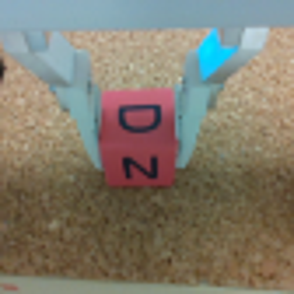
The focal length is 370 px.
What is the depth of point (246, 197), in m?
0.18
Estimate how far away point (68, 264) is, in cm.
16.7
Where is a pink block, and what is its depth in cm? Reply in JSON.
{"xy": [141, 141], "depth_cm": 16.4}
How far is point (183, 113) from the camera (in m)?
0.16
